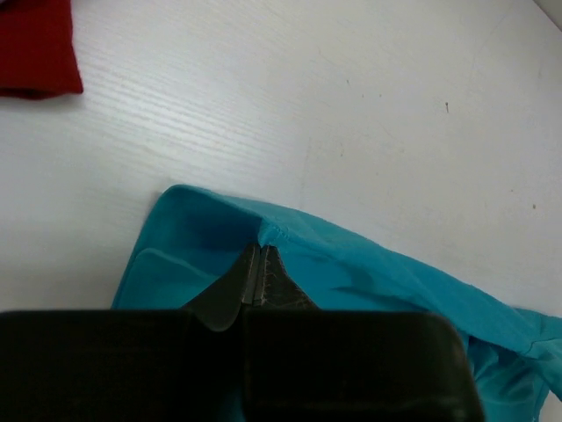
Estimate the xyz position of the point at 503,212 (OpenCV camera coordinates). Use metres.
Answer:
(0.266, -0.002, 0.396)

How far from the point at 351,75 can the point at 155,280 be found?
219 millimetres

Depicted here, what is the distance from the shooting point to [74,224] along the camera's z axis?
20.4 cm

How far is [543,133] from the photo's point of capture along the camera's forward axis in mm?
418

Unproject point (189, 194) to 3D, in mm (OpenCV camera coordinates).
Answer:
(-56, -13, 228)

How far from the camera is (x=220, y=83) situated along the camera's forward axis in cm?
23.5

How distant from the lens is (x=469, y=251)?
0.374 m

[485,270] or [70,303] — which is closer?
[70,303]

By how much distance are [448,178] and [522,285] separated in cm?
20.2

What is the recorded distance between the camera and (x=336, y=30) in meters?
0.272

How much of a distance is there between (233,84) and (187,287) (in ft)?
0.468

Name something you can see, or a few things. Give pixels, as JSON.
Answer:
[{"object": "pinched teal cloth", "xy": [263, 237]}]

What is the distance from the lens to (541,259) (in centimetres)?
44.4

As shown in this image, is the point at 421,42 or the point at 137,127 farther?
the point at 421,42

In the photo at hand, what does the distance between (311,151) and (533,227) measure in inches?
13.38

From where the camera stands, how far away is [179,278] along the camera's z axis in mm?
230

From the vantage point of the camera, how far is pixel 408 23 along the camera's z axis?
305 millimetres
